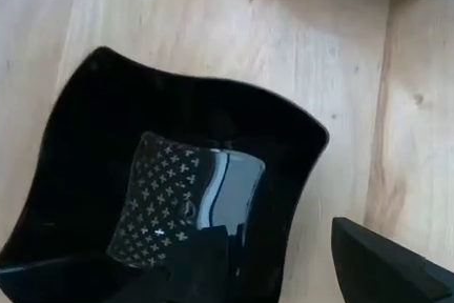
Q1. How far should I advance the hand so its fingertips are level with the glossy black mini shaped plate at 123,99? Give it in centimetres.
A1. 3.2

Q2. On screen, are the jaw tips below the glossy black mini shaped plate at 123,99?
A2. yes

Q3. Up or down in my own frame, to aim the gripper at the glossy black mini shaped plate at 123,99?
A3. up

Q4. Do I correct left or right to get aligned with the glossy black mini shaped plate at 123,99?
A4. left

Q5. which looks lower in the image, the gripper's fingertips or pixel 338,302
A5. pixel 338,302

